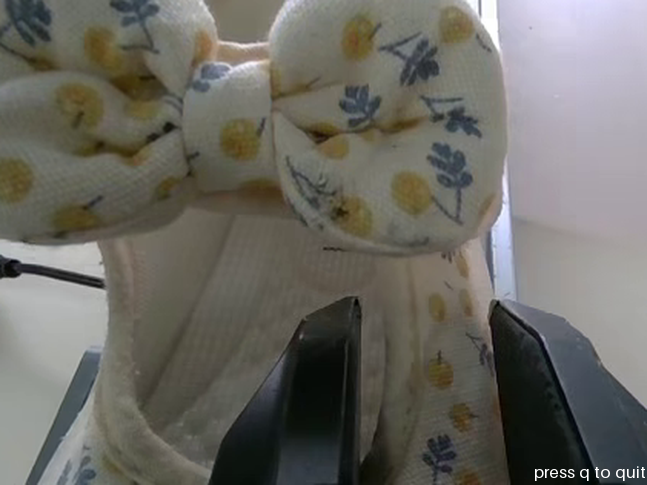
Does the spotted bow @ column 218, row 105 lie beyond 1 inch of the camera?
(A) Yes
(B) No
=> A
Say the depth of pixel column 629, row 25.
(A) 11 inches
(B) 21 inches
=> A
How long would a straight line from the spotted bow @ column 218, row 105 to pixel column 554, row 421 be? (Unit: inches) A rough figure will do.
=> 2 inches.
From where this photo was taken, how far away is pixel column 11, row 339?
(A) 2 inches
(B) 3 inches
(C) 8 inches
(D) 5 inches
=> C
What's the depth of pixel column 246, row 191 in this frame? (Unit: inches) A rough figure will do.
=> 3 inches.
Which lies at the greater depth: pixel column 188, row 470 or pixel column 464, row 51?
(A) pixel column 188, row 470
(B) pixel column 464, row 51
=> A
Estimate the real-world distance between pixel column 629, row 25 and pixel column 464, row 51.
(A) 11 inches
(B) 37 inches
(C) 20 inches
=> A
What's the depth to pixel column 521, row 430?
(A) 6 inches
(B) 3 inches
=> B
